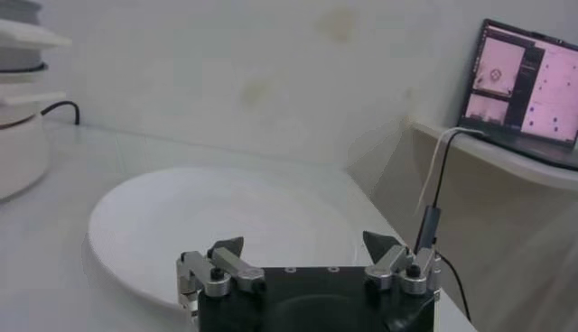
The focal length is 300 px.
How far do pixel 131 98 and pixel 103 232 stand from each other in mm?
429

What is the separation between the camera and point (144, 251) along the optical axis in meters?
0.306

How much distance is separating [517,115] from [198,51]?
782 millimetres

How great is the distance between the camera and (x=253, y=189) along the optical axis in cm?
49.2

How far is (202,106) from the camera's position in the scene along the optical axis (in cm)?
65.9

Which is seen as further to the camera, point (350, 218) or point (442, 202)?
point (442, 202)

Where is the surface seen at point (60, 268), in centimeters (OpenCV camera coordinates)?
(-21.7, 9.1, 27.6)

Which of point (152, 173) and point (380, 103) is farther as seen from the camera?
point (380, 103)

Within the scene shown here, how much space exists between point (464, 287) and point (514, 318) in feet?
0.851

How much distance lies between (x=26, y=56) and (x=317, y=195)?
0.455 metres

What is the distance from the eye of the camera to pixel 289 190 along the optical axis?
49.7 centimetres

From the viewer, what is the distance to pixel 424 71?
704 mm

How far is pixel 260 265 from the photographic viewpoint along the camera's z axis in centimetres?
33.2

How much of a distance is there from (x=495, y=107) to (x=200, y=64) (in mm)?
704

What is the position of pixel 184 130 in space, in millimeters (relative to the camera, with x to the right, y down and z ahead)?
(-240, -93, 670)

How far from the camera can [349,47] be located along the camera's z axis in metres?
0.662

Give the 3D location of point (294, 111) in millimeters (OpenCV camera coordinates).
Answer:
(8, -139, 691)

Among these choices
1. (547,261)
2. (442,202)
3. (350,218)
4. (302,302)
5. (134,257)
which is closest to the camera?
(302,302)

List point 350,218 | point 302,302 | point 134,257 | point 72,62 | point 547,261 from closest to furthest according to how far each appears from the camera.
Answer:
point 302,302 → point 134,257 → point 350,218 → point 72,62 → point 547,261

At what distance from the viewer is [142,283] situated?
0.247 m

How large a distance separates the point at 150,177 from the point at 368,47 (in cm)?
53.3

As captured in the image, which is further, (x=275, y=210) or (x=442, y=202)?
(x=442, y=202)

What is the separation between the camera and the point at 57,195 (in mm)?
386
